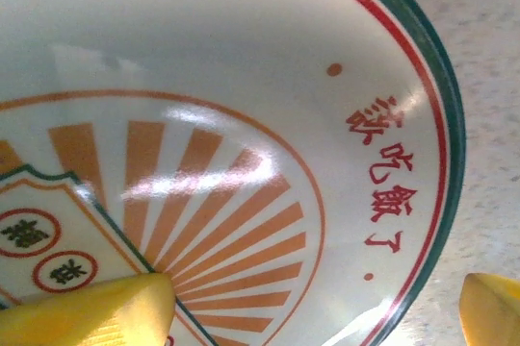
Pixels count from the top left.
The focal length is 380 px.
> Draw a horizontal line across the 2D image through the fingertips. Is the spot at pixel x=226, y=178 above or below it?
Above.
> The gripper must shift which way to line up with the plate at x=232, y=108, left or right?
Left.
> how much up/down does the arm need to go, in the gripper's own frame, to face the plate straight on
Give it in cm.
Up: 4.7 cm.
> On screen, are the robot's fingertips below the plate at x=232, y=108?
Yes.
